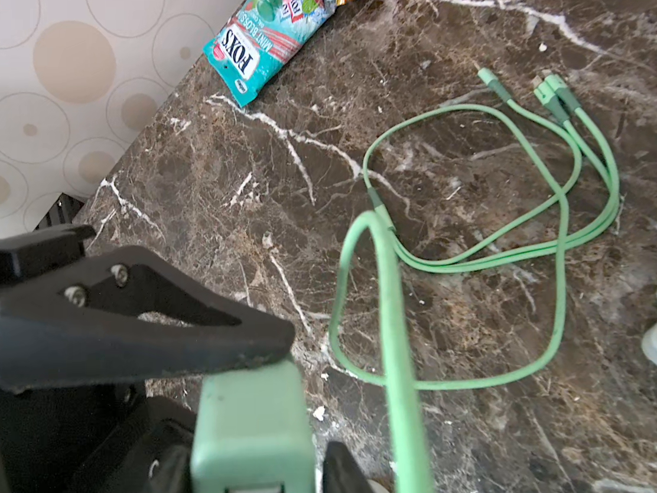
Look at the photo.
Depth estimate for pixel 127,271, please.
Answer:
approximately 4.9 inches
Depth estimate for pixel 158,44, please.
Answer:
approximately 21.1 inches
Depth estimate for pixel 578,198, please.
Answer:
approximately 11.2 inches
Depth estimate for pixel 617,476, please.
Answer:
approximately 9.4 inches
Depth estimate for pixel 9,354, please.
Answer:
approximately 3.5 inches
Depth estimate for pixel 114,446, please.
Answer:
approximately 5.4 inches
